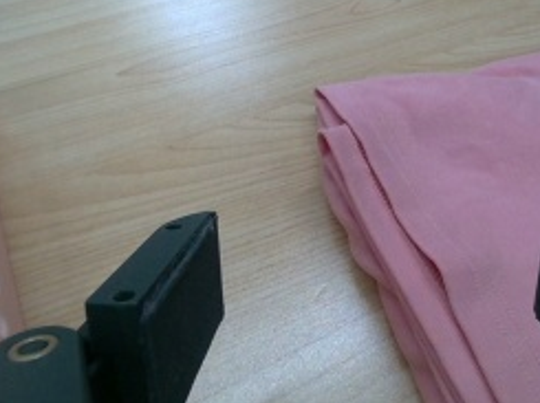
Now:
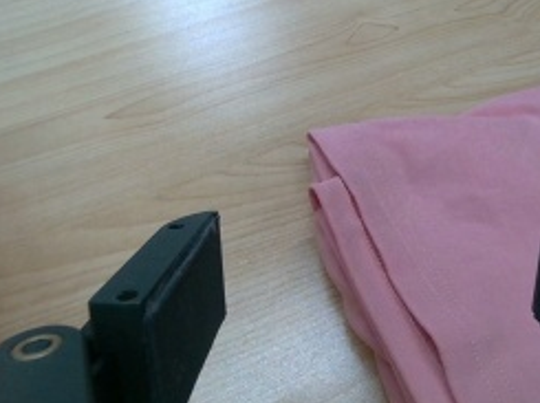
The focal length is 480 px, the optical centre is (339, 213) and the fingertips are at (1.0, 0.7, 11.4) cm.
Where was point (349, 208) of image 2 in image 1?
[356, 152]
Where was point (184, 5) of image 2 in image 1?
out of view
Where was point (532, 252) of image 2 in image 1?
[529, 197]
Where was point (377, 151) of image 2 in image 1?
[382, 104]
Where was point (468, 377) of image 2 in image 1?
[469, 301]
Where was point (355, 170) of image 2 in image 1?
[362, 120]
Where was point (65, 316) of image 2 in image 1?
[81, 252]
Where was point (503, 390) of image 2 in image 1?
[502, 314]
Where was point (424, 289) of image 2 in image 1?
[427, 225]
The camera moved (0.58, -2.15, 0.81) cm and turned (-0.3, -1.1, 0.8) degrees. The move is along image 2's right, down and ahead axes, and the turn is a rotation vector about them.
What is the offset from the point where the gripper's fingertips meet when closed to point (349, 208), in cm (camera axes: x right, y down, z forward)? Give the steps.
In image 1: (356, 152)
Lens distortion: small
Corrected for the turn = (356, 152) rotated by (0.3, 1.1, -0.8) degrees = (364, 149)
Disparity in y = 149 - 208 = -59 px
Pixels from centre = 149 - 213 = -64 px
Depth = (focal length · move down - pixels from centre · move ahead) / disparity = (480 · (-2.15) - (-64) · 0.81) / (-59) = (-1032 - (-51.84)) / (-59) = -980.16 / (-59) = 16.6 cm
Right of the camera = (x - centre x) · depth / focal length = (349 - 339) · 16.6 / 480 = 0.3 cm
Down from the camera = (y - centre y) · depth / focal length = (208 - 213) · 16.6 / 480 = -0.2 cm
Offset = (right, down, depth) - fingertips = (0.3, -0.2, 16.6) - (1.0, 0.7, 11.4) = (-0.7, -0.9, 5.2) cm
Between the fingers? no
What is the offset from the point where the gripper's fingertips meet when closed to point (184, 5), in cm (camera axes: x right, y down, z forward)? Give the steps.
In image 1: out of view, so can't triangulate
Depth ≈ 26.8 cm
Right of the camera ≈ -8.8 cm
Down from the camera ≈ -11.7 cm
Offset = (right, down, depth) - fingertips = (-8.8, -11.7, 26.8) - (1.0, 0.7, 11.4) = (-9.8, -12.4, 15.4) cm
Between the fingers? no
